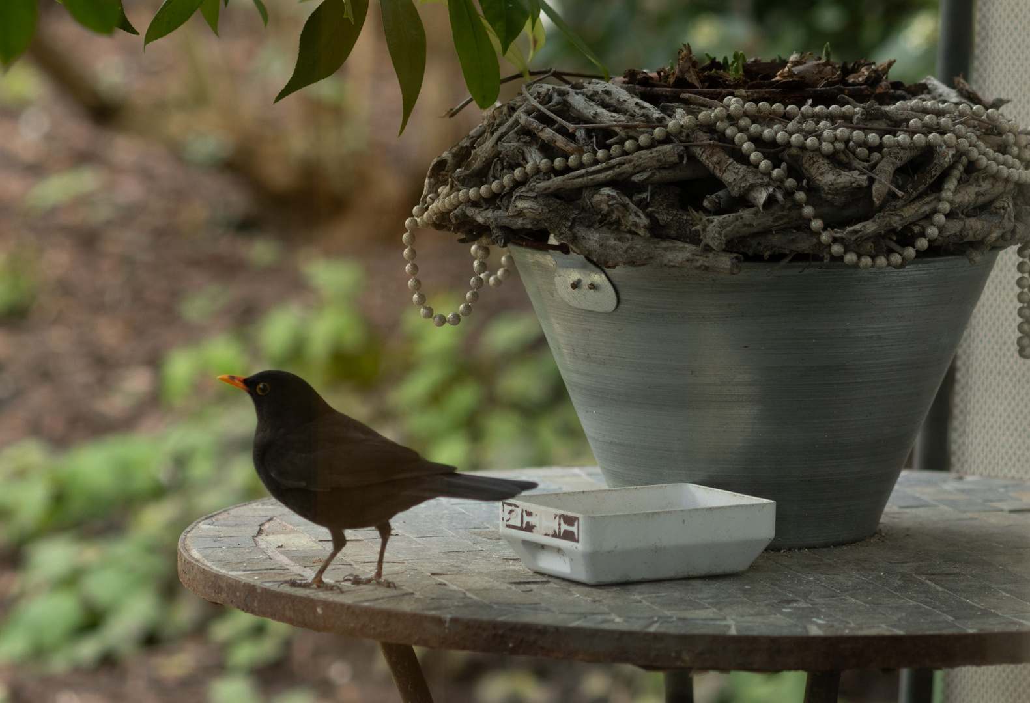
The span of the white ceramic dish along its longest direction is 20 centimetres.
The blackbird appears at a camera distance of 115 centimetres.
